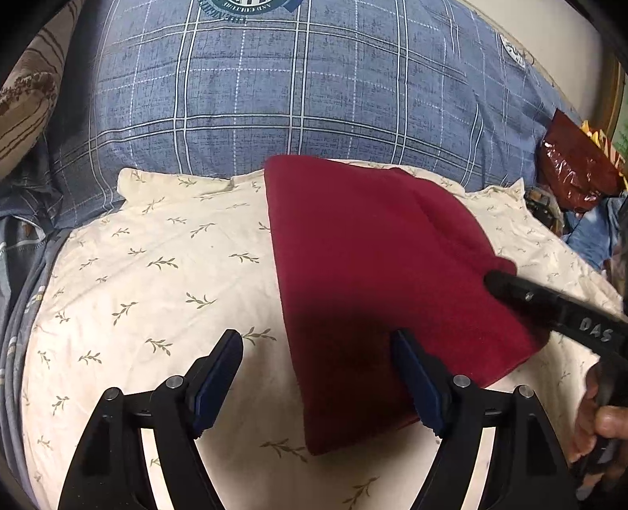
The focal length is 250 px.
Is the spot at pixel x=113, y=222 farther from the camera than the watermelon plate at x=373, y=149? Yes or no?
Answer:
No watermelon plate visible.
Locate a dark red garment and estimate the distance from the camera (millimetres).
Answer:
x=377, y=274, 145mm
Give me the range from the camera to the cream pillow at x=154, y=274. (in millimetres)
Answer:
174mm.
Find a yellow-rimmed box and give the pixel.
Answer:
No yellow-rimmed box visible.
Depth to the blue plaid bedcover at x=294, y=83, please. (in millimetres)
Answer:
266mm.
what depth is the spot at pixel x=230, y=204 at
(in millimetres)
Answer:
256mm.
